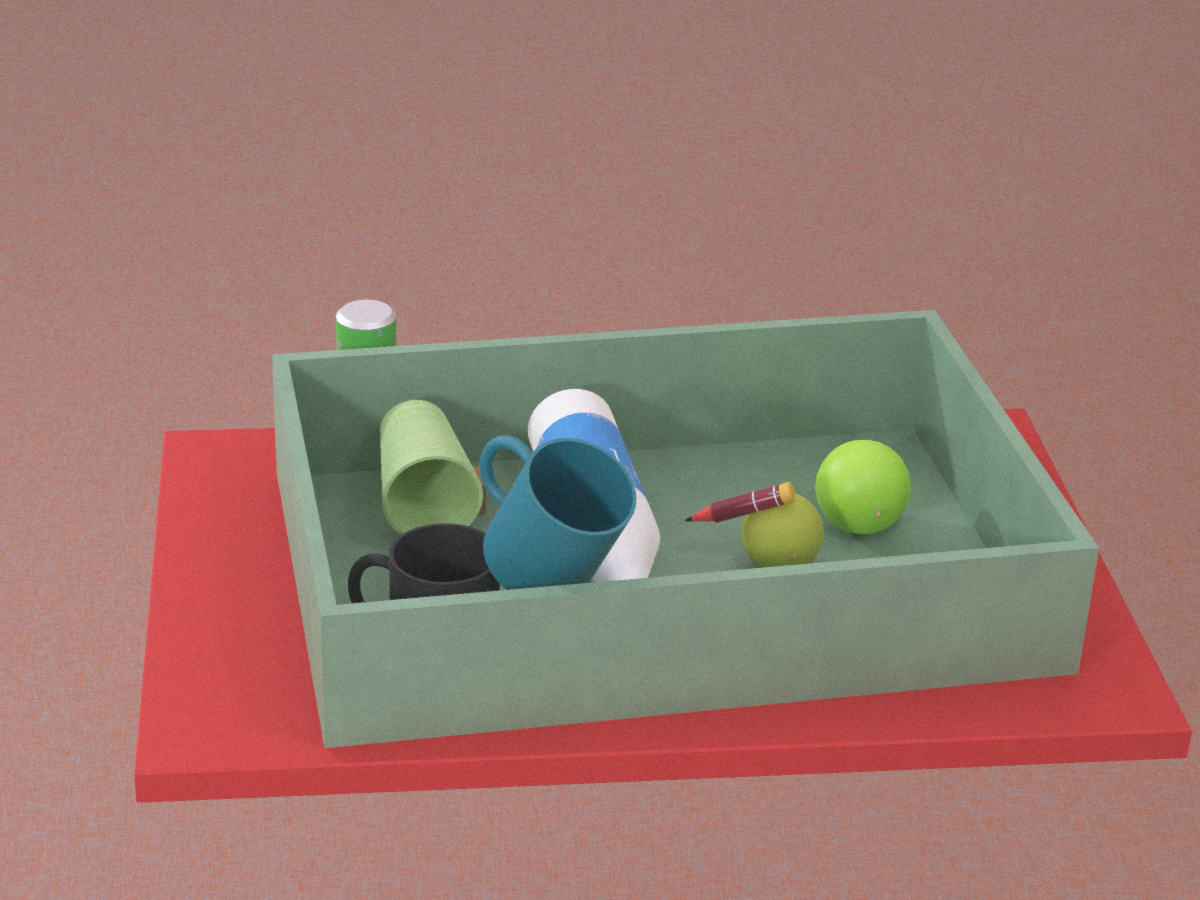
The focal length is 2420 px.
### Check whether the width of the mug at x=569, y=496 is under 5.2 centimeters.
No.

